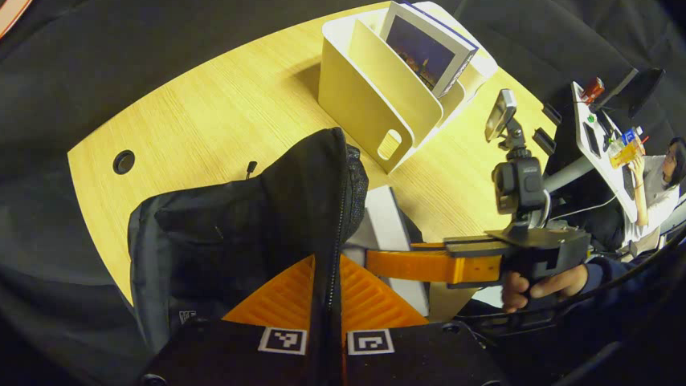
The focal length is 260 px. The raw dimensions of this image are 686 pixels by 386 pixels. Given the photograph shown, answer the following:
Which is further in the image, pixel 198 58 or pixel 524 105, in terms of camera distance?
pixel 524 105

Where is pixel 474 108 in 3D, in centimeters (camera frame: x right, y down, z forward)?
(34.0, -23.1, 56.1)

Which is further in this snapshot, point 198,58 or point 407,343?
point 198,58

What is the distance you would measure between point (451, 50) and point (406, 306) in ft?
1.248

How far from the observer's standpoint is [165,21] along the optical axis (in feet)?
0.853

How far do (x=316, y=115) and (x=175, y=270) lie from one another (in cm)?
39.3

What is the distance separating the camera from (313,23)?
21.68 inches

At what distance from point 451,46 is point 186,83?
0.528 meters

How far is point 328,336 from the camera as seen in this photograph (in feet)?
0.264

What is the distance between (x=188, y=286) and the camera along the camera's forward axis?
0.283 meters

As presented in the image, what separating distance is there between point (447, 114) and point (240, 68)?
46.4 centimetres

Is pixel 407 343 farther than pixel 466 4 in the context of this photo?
No

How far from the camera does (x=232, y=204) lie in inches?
13.54

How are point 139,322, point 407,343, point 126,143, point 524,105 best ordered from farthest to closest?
point 524,105 → point 126,143 → point 139,322 → point 407,343

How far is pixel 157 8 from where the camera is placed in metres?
0.220

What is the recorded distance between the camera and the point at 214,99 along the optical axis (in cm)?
44.1

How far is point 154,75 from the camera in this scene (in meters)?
0.369

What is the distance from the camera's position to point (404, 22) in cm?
32.5

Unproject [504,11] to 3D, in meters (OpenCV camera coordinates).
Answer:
(0.659, -0.756, 0.601)

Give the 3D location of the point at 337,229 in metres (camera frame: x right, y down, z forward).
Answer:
(-0.003, 0.022, 0.138)

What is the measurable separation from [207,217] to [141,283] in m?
0.153

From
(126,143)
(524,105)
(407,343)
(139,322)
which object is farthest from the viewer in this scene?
(524,105)

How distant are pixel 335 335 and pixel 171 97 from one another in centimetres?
57.1
